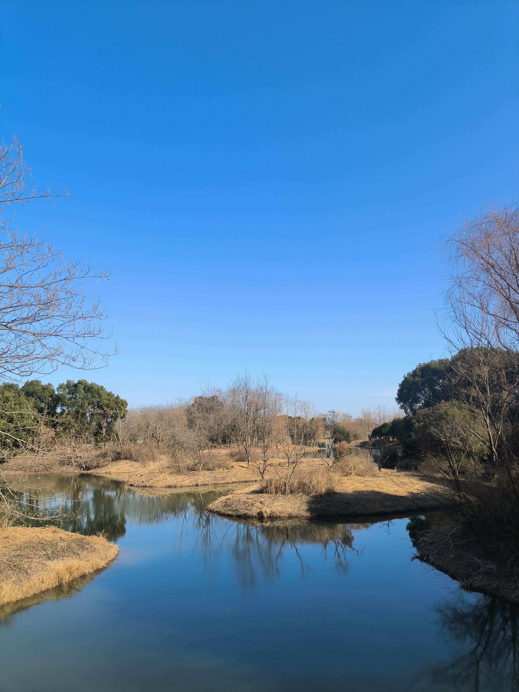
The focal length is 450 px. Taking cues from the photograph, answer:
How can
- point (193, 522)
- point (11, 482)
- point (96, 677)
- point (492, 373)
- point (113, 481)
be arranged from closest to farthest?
point (96, 677)
point (11, 482)
point (492, 373)
point (193, 522)
point (113, 481)

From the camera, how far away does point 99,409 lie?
3931 centimetres

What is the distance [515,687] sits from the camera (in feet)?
19.7

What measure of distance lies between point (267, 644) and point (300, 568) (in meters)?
4.32

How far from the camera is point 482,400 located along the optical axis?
46.2ft

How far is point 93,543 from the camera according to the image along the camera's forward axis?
42.9 feet

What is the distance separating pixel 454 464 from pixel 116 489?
20.1m

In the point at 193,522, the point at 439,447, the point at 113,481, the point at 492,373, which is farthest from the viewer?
the point at 113,481

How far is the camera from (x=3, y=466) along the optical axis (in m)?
9.54

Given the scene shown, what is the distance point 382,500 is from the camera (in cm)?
1794

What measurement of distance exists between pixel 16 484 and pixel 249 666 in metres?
15.2

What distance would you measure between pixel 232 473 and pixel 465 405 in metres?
14.7

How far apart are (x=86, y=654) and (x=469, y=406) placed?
1477 cm

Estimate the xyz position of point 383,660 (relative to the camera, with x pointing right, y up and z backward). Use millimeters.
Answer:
(1852, -4686, -6688)

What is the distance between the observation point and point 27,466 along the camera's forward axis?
380 inches

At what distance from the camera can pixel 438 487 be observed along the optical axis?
16281 millimetres

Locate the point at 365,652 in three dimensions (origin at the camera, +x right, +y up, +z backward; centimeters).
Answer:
(165, -476, -698)

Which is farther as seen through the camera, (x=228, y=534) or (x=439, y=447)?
(x=228, y=534)

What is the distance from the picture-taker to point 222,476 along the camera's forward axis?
27.8 metres

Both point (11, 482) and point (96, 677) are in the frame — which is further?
point (11, 482)

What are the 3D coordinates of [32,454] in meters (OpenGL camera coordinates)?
(-4.85, -2.32, -9.59)

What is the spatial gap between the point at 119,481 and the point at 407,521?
19.7m
